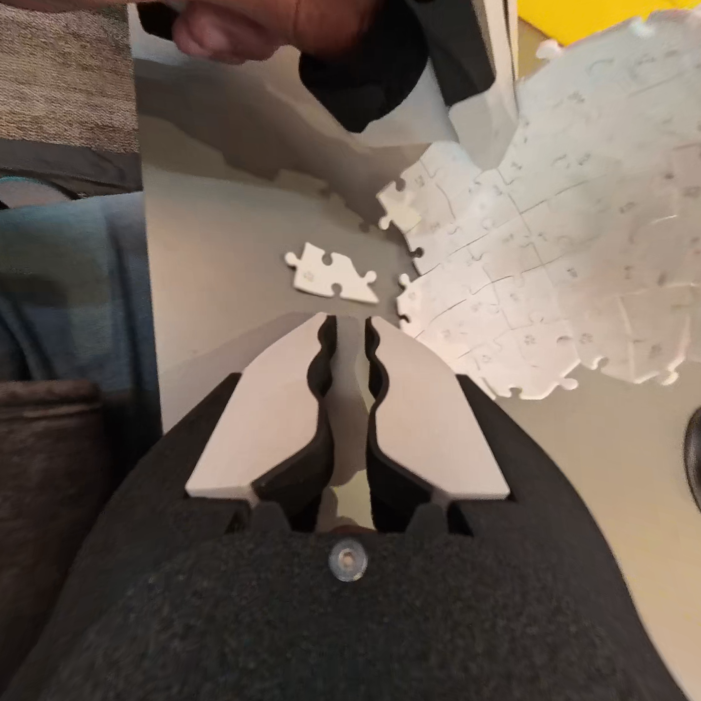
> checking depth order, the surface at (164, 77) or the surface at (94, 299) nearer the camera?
The surface at (164, 77), I think.
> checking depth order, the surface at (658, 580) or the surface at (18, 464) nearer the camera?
The surface at (18, 464), I think.
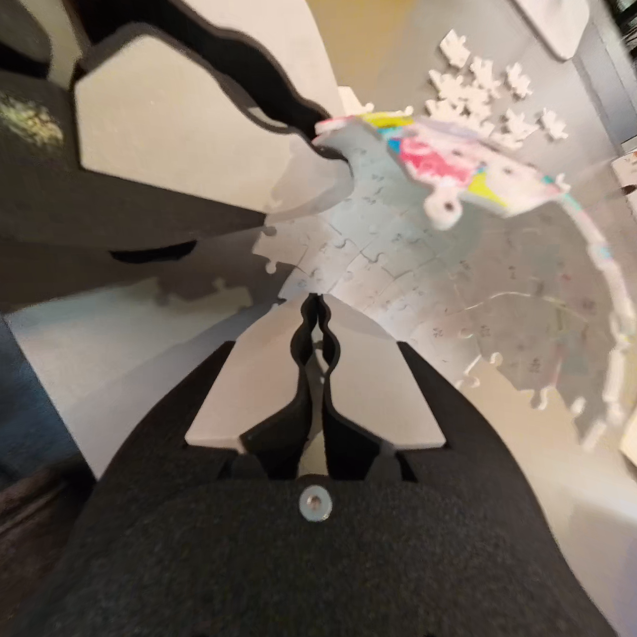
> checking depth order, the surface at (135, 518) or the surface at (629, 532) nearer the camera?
The surface at (135, 518), I think.
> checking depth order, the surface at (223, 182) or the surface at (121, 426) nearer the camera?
The surface at (223, 182), I think.
